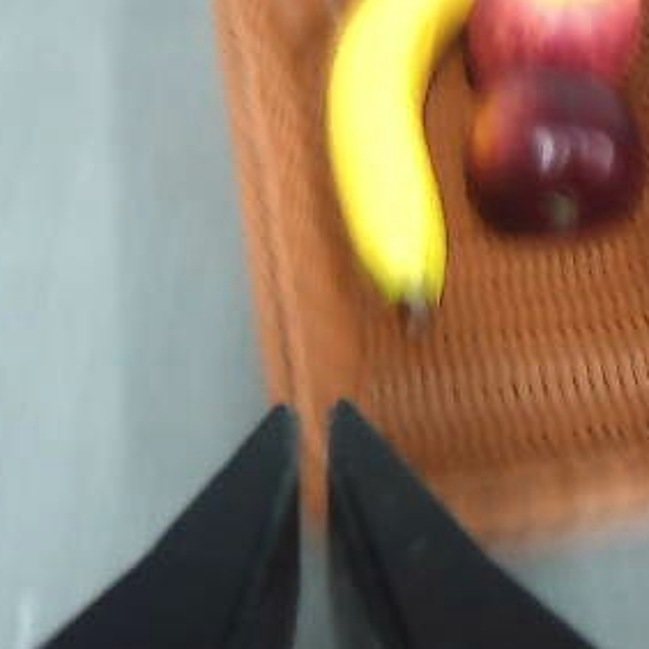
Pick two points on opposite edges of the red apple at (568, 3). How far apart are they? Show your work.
Actual size ≈ 6.4 cm
Edge pixels: (475, 3), (640, 3)
Apparent size = 640 − 475 = 165 px
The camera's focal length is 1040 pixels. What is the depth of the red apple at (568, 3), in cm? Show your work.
Depth = focal length × actual size ÷ apparent size = 1040 × 6.4 ÷ 165 = 40.3 cm
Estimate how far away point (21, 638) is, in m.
0.33
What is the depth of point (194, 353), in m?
0.39
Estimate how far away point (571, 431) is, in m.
0.35
